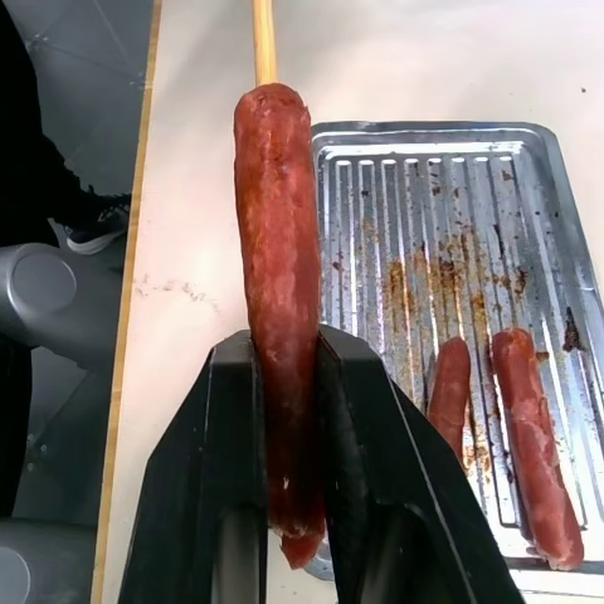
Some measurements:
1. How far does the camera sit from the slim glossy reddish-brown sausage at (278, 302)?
About 8.7 cm.
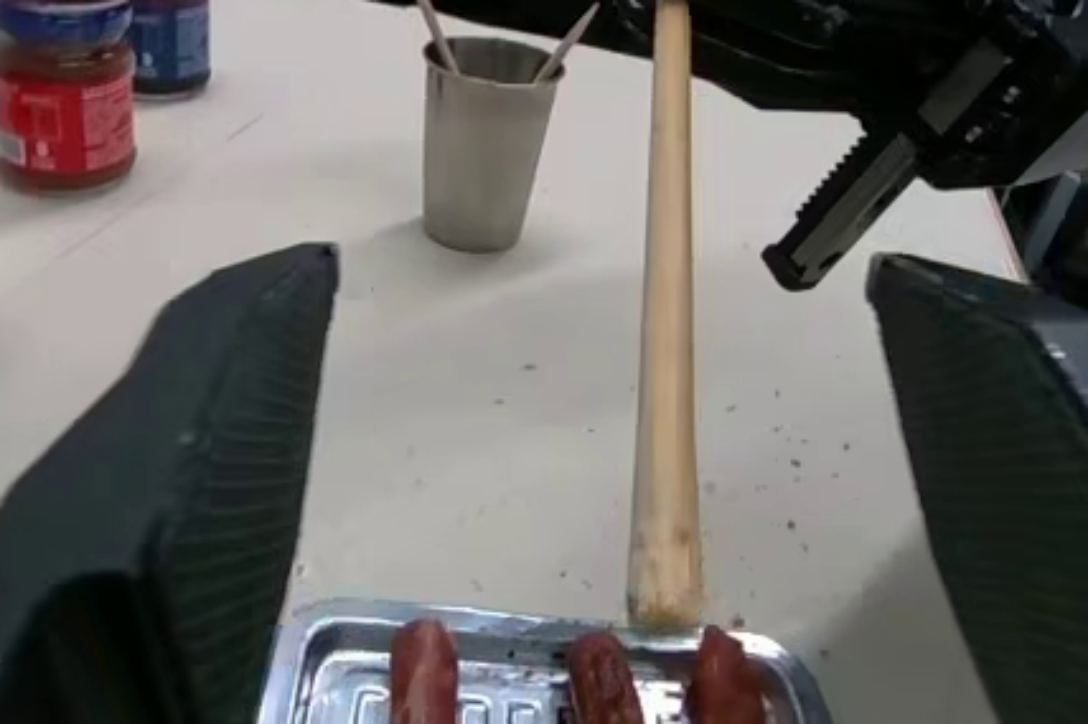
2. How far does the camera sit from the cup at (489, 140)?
About 43.6 cm.
